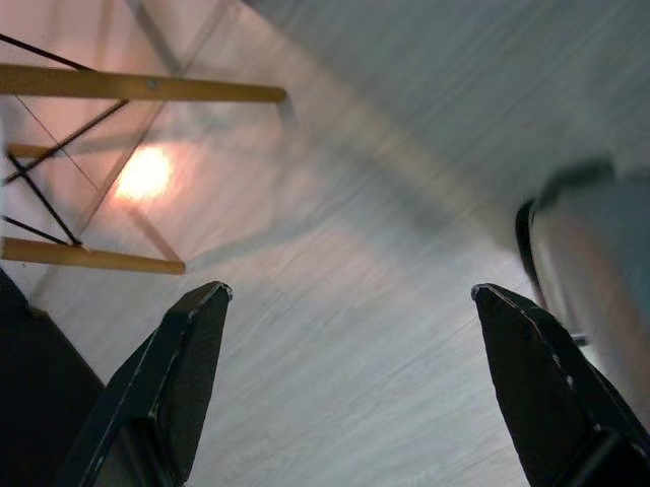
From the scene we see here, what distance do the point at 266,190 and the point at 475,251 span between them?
34.2cm

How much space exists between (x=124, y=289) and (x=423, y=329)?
0.62 m

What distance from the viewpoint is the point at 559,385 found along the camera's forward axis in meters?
0.07

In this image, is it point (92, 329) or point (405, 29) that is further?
point (92, 329)

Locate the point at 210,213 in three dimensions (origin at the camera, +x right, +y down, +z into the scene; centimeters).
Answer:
(-21.1, -5.1, 74.3)

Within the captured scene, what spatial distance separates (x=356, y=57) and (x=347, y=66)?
18mm

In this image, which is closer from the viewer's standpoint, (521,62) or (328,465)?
(521,62)

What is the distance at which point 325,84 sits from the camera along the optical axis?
24.63 inches

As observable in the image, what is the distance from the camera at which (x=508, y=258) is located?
0.55 meters

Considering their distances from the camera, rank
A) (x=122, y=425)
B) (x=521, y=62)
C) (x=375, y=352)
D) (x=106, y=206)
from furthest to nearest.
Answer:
(x=106, y=206)
(x=375, y=352)
(x=521, y=62)
(x=122, y=425)

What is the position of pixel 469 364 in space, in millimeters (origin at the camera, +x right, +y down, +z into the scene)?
(204, 177, 595)

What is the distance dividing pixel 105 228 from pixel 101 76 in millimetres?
530

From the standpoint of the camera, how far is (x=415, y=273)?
23.79 inches

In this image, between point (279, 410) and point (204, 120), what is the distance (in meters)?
0.53

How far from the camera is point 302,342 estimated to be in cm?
70.2

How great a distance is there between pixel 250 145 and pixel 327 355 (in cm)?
37.2

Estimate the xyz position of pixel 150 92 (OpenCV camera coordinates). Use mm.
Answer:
(-206, -174, 479)

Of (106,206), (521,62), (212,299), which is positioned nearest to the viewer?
(212,299)

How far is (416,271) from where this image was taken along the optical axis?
1.978ft

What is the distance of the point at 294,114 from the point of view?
25.59 inches

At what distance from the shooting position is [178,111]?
2.452 feet

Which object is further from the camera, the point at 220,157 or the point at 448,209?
the point at 220,157

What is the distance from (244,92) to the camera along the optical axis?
0.55m
